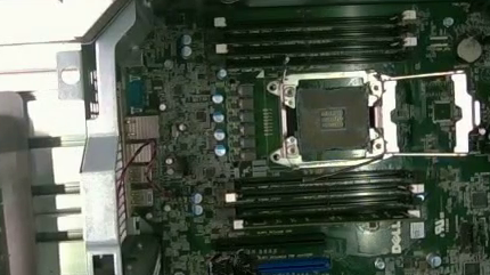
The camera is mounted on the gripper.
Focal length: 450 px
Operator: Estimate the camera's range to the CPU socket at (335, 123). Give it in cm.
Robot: 35.9 cm
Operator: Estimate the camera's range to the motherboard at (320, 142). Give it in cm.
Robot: 35.9 cm
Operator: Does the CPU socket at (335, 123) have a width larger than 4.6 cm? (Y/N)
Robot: Y
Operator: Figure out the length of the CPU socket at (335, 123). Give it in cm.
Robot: 14.0 cm
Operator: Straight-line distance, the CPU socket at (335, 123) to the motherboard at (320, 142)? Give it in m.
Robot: 0.019 m
